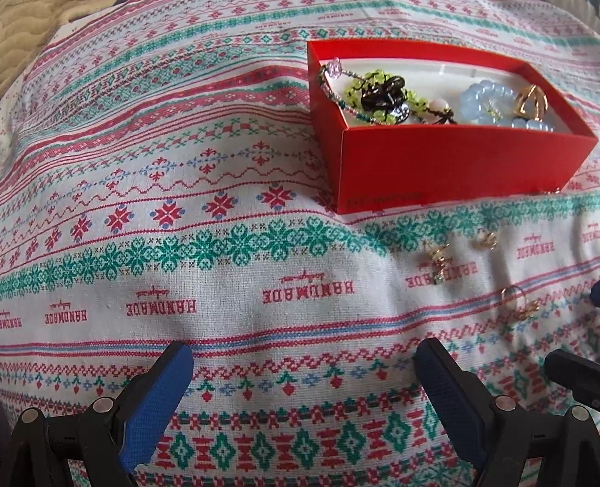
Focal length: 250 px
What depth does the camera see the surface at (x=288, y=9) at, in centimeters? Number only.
27.8

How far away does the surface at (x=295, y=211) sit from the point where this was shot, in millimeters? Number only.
147

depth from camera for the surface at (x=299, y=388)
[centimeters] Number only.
11.3

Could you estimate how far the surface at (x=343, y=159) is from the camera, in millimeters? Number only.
125

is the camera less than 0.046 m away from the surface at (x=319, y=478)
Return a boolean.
false

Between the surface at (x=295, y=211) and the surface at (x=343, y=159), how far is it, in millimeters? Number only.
37

